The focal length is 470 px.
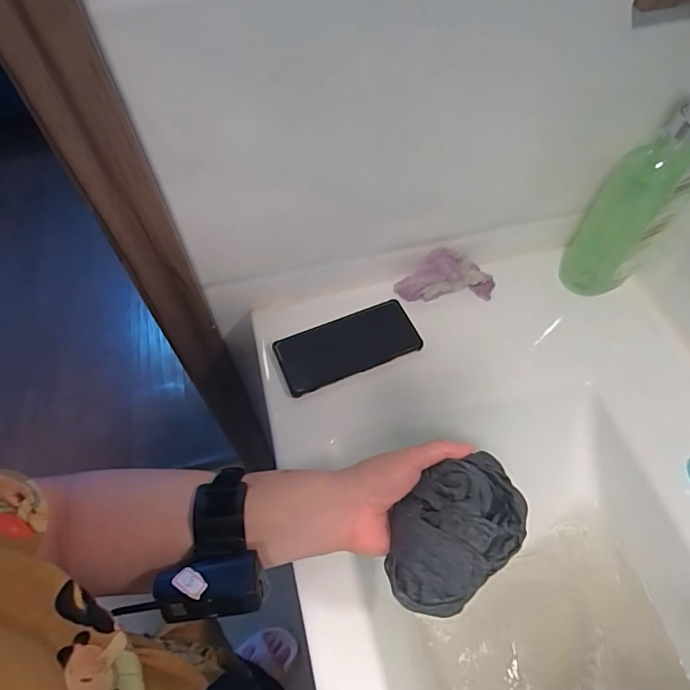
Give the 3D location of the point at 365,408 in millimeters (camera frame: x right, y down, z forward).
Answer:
(24, 73, 543)

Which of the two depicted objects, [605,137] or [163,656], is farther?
[605,137]

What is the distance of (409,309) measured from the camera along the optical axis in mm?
623

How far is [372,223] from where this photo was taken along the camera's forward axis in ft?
1.790

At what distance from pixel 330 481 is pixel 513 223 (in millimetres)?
441

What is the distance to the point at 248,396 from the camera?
2.334 feet

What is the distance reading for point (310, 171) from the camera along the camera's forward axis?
469 millimetres

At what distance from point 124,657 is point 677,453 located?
2.022 feet

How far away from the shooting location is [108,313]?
184.9 centimetres

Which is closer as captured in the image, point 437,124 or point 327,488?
point 327,488

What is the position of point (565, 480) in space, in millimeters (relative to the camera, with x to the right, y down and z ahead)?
(263, 162, 565)

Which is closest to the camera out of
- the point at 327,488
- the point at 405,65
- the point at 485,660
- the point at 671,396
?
the point at 327,488

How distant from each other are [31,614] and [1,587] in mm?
24

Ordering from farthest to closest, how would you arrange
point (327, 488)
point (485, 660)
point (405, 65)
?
point (485, 660) → point (405, 65) → point (327, 488)

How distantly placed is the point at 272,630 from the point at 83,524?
3.290 feet

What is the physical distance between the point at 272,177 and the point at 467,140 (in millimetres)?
228

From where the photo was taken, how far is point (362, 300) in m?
0.649

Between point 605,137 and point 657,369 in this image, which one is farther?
point 657,369

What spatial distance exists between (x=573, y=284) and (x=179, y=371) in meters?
1.320

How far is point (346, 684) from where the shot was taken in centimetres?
41.5

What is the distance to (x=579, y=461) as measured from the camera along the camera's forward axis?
0.560 metres

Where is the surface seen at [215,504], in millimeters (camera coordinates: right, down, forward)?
(-93, 114, 338)

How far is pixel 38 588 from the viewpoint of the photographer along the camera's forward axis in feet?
0.812
